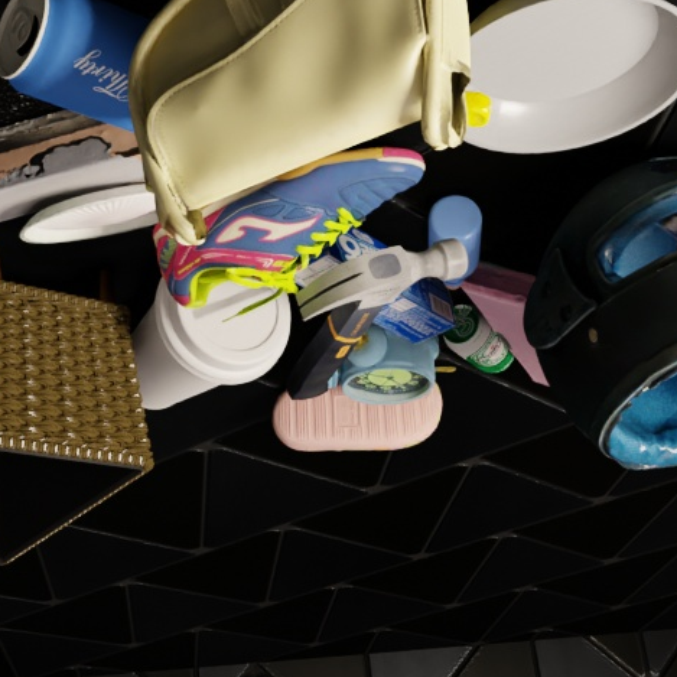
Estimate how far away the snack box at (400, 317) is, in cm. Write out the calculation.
Edges: (326, 252), (452, 327)
True span parallel to the image plane ≈ 14.1 cm
Span in the image = √((452 − 326)² + (327 − 252)²) = 147 px
Focal length ≈ 1320 px
Depth = focal length × true span / span in the image = 1320 × 14.1 / 147 = 126.6 cm
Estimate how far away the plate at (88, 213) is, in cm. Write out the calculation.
Edges: (20, 232), (155, 204)
True span parallel to the image plane ≈ 11.6 cm
Span in the image = √((155 − 20)² + (232 − 204)²) = 138 px
Depth = focal length × true span / span in the image = 1320 × 11.6 / 138 = 111.0 cm
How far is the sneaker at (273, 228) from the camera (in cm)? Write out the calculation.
Edges: (163, 277), (423, 171)
True span parallel to the image plane ≈ 23.8 cm
Span in the image = √((423 − 163)² + (277 − 171)²) = 281 px
Depth = focal length × true span / span in the image = 1320 × 23.8 / 281 = 111.8 cm
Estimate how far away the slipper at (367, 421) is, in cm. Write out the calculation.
Edges: (272, 420), (441, 417)
True span parallel to the image plane ≈ 19.7 cm
Span in the image = √((441 − 272)² + (420 − 417)²) = 169 px
Depth = focal length × true span / span in the image = 1320 × 19.7 / 169 = 153.9 cm
